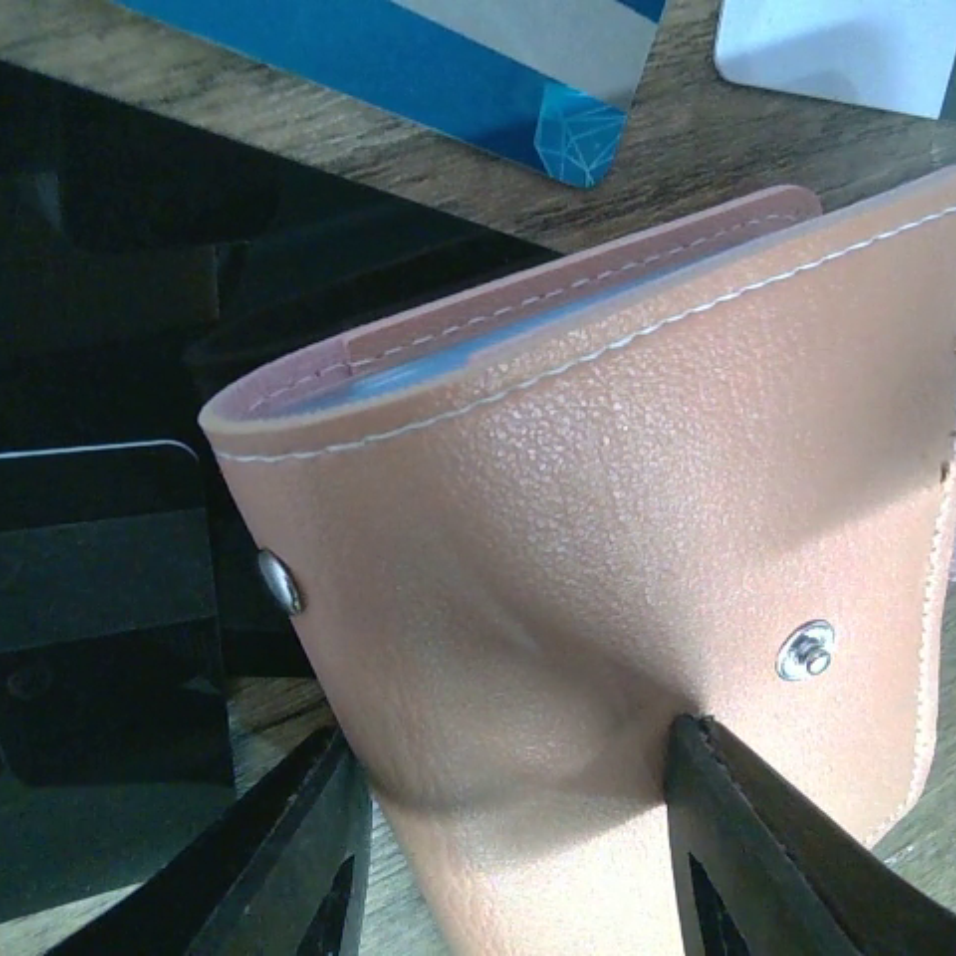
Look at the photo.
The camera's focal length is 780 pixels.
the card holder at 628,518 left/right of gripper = right
